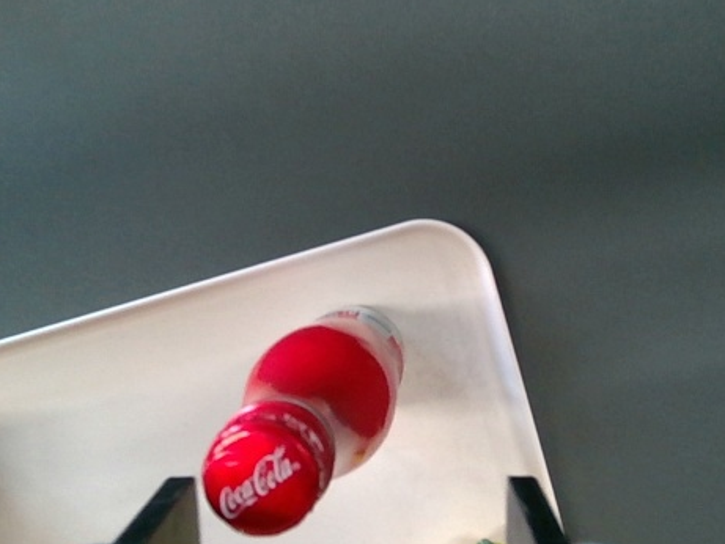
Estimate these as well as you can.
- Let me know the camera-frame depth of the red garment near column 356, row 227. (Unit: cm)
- I can't answer that: there isn't a red garment in the photo.
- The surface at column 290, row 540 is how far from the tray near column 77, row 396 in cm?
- 13 centimeters
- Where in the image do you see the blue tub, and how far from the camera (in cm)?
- There isn't a blue tub in this view.
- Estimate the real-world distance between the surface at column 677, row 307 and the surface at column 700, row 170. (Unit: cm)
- 7 centimeters
